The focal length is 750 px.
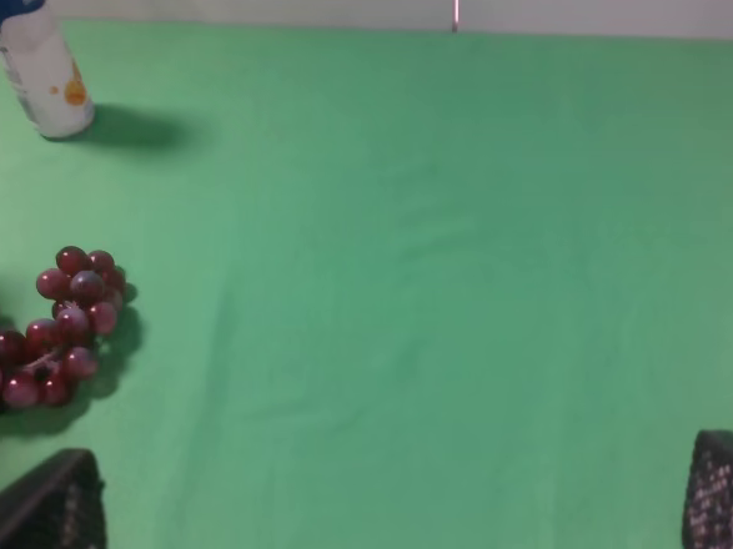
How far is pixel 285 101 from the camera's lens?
1.978 ft

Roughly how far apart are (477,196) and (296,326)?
15.9 cm

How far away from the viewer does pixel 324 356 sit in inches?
16.91

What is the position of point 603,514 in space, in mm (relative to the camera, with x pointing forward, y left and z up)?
(357, -112, -113)

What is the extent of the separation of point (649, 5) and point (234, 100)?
34.1cm

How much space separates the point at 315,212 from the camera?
0.513 metres

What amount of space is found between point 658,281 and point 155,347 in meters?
0.301

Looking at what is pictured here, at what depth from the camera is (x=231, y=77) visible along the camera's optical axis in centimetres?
62.9

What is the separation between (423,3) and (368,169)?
18.6cm

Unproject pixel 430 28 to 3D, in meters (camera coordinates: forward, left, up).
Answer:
(0.653, -0.055, 0.212)

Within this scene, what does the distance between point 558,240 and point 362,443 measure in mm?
189

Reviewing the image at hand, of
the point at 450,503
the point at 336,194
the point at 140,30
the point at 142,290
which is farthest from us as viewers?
the point at 140,30

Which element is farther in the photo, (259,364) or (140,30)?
(140,30)

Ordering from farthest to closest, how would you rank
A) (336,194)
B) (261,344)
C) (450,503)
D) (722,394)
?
(336,194)
(261,344)
(722,394)
(450,503)

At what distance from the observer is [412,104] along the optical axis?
59.0cm

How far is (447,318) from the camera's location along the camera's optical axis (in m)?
0.442

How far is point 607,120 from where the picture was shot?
561 mm

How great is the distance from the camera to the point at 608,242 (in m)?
0.477

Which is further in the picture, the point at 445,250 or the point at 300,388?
the point at 445,250

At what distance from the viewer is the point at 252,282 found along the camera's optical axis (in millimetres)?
472

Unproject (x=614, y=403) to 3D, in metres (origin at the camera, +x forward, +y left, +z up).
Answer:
(0.397, -0.130, -0.068)

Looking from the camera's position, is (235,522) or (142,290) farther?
(142,290)

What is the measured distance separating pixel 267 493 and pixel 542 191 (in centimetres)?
27.4
